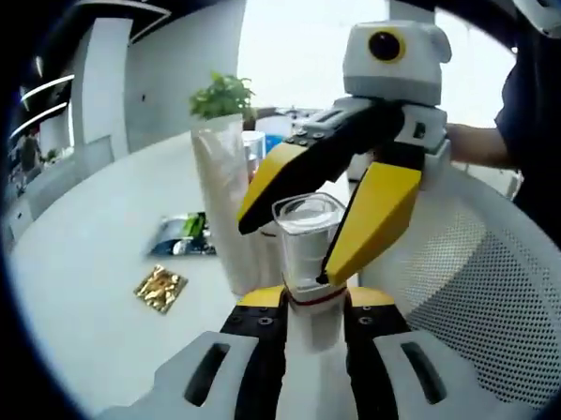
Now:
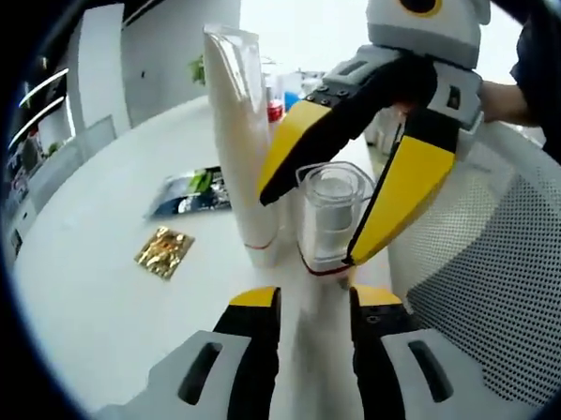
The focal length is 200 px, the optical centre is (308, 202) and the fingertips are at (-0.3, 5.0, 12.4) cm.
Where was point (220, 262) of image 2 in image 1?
[211, 303]
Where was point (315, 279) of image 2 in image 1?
[302, 309]
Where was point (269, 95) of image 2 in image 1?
[249, 153]
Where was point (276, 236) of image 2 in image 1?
[260, 281]
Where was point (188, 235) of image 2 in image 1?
[182, 276]
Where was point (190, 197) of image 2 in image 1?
[184, 240]
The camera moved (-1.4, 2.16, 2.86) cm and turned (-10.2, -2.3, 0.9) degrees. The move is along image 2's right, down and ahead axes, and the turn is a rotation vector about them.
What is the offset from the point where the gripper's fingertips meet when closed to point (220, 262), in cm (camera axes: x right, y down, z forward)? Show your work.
In image 1: (211, 303)
Lens distortion: too large to triangulate
Depth ≈ 17.8 cm
Right of the camera ≈ -8.8 cm
Down from the camera ≈ 6.0 cm
Offset = (right, down, depth) - fingertips = (-8.8, 6.0, 17.8) - (-0.3, 5.0, 12.4) = (-8.5, 1.0, 5.4) cm
Between the fingers? no
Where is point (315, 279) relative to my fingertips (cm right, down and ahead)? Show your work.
In image 1: (302, 309)
Lens distortion: too large to triangulate
Depth ≈ 17.1 cm
Right of the camera ≈ 0.6 cm
Down from the camera ≈ 6.9 cm
Offset = (right, down, depth) - fingertips = (0.6, 6.9, 17.1) - (-0.3, 5.0, 12.4) = (0.9, 1.9, 4.7) cm
Between the fingers? no
